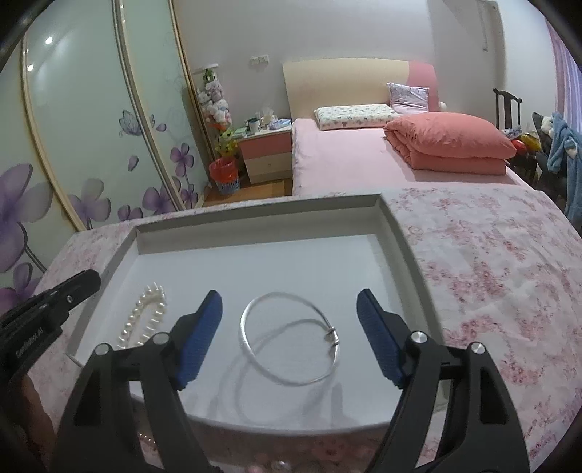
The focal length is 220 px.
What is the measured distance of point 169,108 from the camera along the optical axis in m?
1.352

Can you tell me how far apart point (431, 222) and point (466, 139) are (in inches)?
38.10

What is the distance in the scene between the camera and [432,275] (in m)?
0.172

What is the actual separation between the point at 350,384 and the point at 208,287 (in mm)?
154

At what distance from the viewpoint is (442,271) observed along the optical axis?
0.565 feet

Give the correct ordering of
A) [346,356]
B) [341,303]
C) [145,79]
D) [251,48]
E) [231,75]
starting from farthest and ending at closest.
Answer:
[231,75] > [251,48] > [145,79] > [341,303] > [346,356]

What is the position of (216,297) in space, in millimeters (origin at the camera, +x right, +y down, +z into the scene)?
(-37, 30, 105)

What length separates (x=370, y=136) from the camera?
1301 millimetres

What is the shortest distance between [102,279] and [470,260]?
409 millimetres

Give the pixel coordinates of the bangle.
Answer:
(288, 338)

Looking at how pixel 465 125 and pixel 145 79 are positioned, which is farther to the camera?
pixel 145 79

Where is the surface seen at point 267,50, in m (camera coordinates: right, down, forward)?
(-0.198, -1.649, 1.458)

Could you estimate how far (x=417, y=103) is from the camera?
1.497 m

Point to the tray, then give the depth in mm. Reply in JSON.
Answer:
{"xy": [402, 233], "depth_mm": 174}

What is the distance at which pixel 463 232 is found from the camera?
0.201 m

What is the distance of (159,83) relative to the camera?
1.172m

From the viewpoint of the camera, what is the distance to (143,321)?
18.1 cm

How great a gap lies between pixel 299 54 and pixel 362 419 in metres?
2.207

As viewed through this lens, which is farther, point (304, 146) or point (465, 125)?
point (304, 146)
